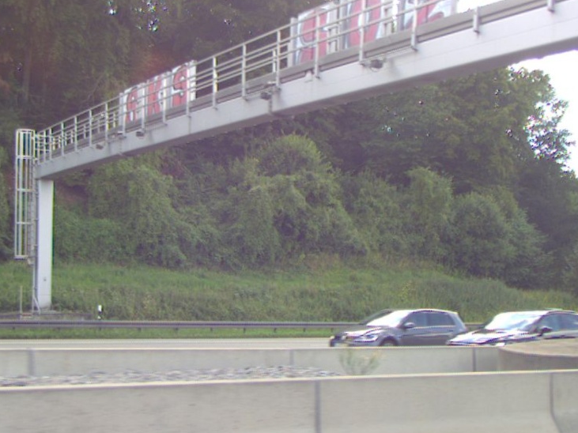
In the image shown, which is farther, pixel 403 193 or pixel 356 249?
pixel 403 193

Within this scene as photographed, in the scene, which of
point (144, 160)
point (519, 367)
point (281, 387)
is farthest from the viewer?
point (144, 160)

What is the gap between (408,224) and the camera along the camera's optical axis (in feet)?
216

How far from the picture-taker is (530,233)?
8070cm

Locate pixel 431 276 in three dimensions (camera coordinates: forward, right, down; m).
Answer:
(56.41, 9.95, 4.17)

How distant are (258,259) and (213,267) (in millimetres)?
4445

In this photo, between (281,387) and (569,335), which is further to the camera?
(569,335)

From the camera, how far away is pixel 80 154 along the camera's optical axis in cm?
2975

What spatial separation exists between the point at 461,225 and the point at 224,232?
2393cm

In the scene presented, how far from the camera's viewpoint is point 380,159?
76326 mm

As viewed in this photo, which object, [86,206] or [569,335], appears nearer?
[569,335]

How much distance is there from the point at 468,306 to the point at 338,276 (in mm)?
9416

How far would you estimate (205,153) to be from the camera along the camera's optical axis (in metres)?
66.0

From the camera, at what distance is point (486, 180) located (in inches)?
3096

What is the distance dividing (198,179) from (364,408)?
4945 centimetres

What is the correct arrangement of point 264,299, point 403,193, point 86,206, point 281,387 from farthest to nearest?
1. point 403,193
2. point 86,206
3. point 264,299
4. point 281,387

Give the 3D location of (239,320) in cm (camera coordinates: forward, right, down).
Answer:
(3839, -244, 496)

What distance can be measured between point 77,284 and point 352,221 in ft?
94.5

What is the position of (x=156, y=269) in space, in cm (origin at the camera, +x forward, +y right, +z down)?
(4455, -766, 296)

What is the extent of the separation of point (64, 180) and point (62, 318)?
22243 millimetres

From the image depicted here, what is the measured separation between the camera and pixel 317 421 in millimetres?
7344

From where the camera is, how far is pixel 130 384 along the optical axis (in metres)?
6.31

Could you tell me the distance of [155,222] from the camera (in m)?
49.0
